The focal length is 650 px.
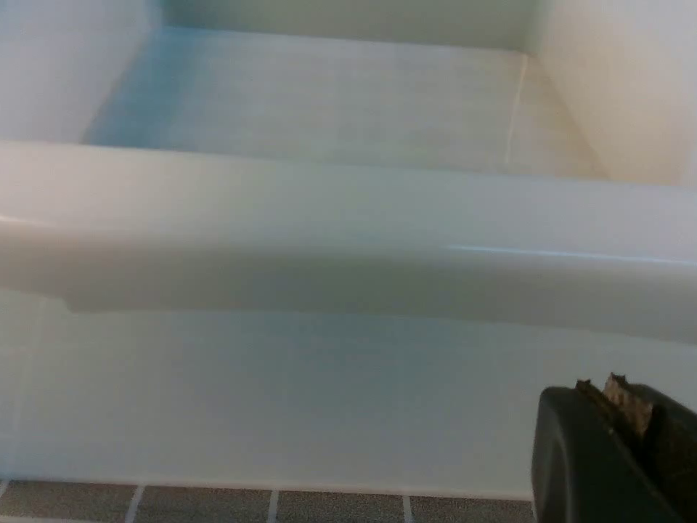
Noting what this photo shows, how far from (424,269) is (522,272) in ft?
0.064

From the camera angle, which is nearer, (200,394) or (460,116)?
(200,394)

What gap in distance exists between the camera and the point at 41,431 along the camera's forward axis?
0.199 metres

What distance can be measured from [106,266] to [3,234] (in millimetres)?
20

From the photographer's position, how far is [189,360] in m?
0.167

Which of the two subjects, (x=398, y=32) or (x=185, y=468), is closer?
(x=185, y=468)

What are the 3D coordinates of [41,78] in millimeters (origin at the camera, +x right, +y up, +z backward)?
(-158, 94, -342)

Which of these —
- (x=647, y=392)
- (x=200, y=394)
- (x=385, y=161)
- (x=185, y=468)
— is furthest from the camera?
(x=385, y=161)

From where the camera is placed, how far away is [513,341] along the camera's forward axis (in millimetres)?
157

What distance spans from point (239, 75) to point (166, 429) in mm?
370

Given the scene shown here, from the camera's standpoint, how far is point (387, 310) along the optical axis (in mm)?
137

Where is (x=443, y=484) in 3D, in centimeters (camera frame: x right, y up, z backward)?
(3.3, -7.6, -22.3)

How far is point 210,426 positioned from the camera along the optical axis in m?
0.195

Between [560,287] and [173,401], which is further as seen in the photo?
[173,401]

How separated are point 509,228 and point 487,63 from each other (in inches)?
18.62

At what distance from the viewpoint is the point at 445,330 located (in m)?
0.153

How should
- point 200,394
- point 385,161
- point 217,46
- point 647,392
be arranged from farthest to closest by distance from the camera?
point 217,46 → point 385,161 → point 200,394 → point 647,392

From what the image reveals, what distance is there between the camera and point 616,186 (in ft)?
0.482

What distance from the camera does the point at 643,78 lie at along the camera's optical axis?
15.86 inches

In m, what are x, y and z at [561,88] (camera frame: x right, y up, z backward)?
(0.169, 0.137, -0.524)

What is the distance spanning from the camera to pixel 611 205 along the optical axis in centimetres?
14.2

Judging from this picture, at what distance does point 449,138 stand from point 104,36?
0.244 meters
